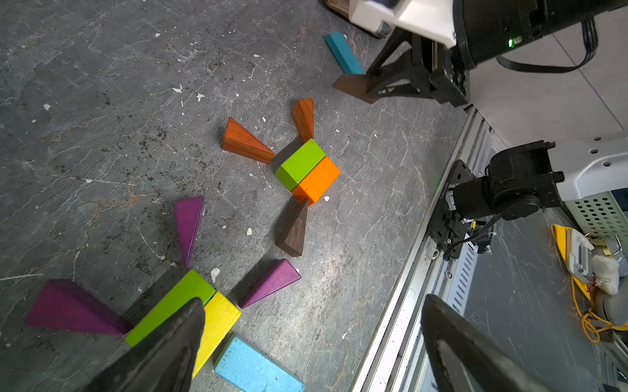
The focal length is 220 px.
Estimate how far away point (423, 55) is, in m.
0.197
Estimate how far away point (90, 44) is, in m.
0.237
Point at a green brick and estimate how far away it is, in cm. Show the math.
Location: (297, 166)
Endpoints: (282, 182), (318, 146)
Size in the image = sqrt((318 - 282)^2 + (182 - 146)^2) = 51 px
Physical size: about 6.5 cm
Depth = focal length * physical size / size in the image = 220 * 6.5 / 51 = 28.0 cm
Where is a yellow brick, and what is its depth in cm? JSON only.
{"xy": [223, 313], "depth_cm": 19.1}
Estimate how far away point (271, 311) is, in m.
0.234
